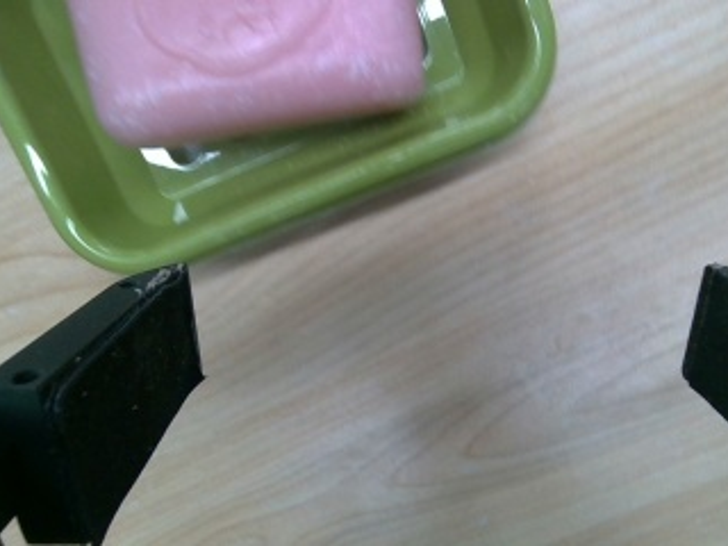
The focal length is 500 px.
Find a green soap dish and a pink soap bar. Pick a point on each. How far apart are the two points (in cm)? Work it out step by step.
Green soap dish: pixel (149, 210), depth ~ 13.9 cm
Pink soap bar: pixel (210, 69), depth ~ 10.3 cm
Offset in the image plane ~ 3.9 cm
Depth offset = 13.9 - 10.3 = 3.6 cm
Total distance = sqrt(offset in the image plane**2 + depth offset**2) = sqrt(3.9**2 + 3.6**2) = 5.3 cm
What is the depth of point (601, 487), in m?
0.174
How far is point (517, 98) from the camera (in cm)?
11.2
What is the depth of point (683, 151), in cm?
14.9
